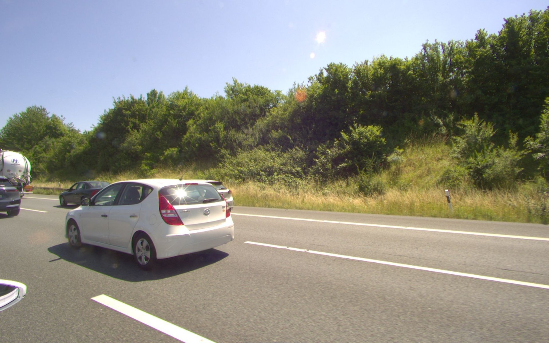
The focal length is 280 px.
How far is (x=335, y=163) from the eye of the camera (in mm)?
21249

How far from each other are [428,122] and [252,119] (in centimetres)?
1662

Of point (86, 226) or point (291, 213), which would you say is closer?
point (86, 226)

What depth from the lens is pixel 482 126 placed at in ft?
60.7

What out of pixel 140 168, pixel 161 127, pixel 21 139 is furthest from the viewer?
pixel 21 139

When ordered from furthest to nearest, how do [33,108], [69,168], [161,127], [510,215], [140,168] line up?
[33,108] → [69,168] → [161,127] → [140,168] → [510,215]

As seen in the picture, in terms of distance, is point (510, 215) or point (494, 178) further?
point (494, 178)

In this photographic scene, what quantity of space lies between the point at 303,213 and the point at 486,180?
9.12m

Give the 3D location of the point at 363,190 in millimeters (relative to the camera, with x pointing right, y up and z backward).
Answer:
(5151, -752, -16256)

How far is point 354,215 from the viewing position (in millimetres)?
11463

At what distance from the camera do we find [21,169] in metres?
23.0

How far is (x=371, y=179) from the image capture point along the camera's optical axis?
53.1 ft

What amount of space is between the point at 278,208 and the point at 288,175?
5.51 metres

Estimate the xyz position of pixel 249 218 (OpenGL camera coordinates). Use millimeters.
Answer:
(-973, -1515, -10648)

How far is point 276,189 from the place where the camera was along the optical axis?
17885 mm

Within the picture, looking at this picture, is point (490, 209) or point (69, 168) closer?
point (490, 209)

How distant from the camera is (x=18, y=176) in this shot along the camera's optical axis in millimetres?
22760

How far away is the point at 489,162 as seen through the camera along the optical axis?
45.1 feet

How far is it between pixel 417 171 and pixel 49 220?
1802 cm

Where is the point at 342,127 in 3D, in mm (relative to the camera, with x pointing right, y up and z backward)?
(5646, 3918, -23384)

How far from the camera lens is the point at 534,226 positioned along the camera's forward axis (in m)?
8.56

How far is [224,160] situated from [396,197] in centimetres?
1774

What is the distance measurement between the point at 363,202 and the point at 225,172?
12.7 m
